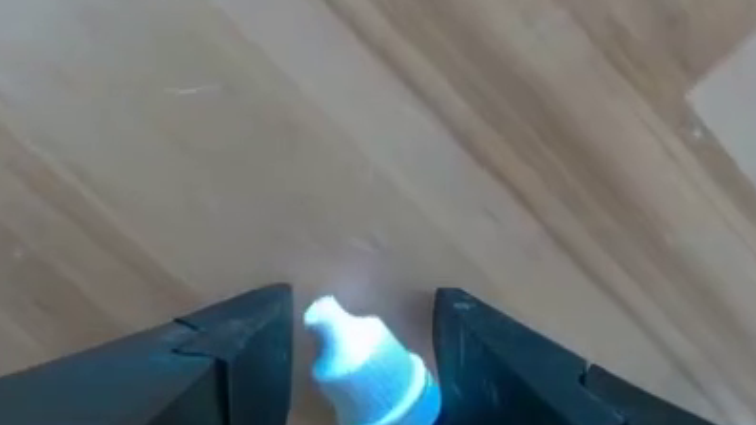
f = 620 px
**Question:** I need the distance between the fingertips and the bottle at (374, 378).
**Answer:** 0.012 m

